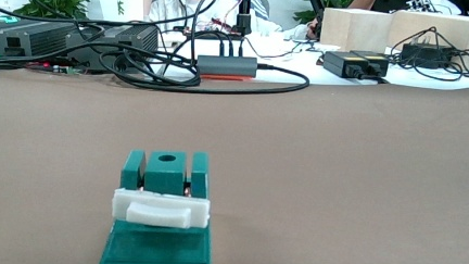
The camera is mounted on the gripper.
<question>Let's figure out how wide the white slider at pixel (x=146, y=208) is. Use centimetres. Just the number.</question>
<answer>1.2</answer>
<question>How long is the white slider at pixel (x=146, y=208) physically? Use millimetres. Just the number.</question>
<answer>39</answer>
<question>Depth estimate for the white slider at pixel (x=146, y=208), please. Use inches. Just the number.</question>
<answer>6.5</answer>
